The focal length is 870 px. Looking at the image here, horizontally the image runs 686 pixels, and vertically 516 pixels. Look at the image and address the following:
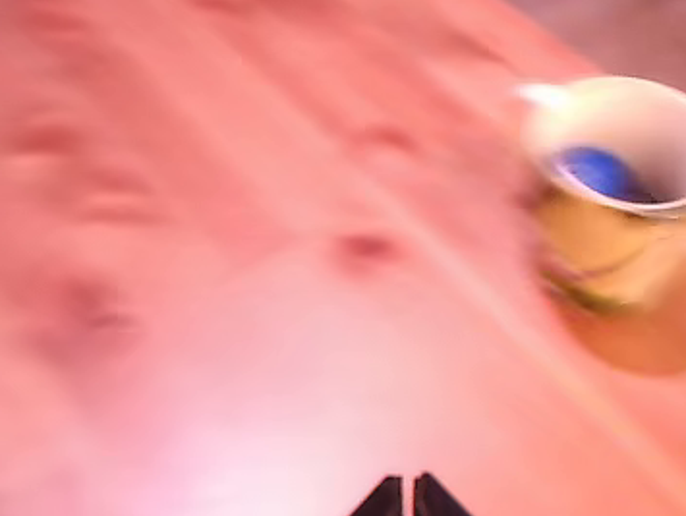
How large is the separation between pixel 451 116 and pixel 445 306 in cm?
13.2

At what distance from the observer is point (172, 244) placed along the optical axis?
43.6 cm

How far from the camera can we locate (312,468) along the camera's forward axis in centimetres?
35.9

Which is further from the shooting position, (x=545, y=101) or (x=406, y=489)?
(x=545, y=101)

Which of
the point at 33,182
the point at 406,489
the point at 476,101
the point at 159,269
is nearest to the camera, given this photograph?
the point at 406,489

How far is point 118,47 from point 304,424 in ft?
0.911

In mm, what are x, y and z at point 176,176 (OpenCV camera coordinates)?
(-87, -42, 465)

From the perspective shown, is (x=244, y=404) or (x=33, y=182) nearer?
(x=244, y=404)

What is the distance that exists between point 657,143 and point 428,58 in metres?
0.172

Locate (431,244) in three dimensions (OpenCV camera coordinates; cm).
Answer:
(4.5, -0.7, 43.6)

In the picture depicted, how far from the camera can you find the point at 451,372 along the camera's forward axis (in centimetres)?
38.9

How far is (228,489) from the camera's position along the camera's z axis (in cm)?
35.3

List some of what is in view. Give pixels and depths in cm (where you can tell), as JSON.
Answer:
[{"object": "coffee capsule", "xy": [596, 174], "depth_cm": 38.9}, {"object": "coffee cup", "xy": [632, 196]}]

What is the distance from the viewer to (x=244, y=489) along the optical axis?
1.158 ft

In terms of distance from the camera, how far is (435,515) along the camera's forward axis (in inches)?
4.33

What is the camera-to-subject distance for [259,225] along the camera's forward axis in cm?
44.3

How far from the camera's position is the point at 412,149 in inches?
18.81

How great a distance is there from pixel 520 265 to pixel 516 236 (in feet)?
0.062
